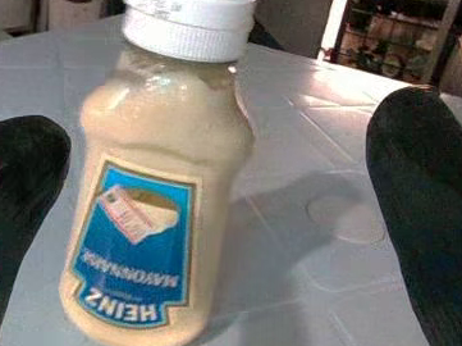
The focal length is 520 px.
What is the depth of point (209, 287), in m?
0.190
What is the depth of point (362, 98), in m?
0.530
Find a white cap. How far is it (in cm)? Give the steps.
Pixel: (187, 17)
Opposite edges: (126, 4), (249, 29)
Size in the image = √((249 - 126)² + (29 - 4)²) = 126 px
Physical size ≈ 3.8 cm
Distance from the camera = focal length × physical size / size in the image = 520 × 3.8 / 126 = 15.7 cm
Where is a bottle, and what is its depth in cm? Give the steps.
Pixel: (164, 126)
Opposite edges: (87, 144), (232, 181)
Size in the image = √((232 - 87)² + (181 - 144)²) = 150 px
Physical size ≈ 5.0 cm
Distance from the camera = focal length × physical size / size in the image = 520 × 5.0 / 150 = 17.3 cm
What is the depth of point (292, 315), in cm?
21.9
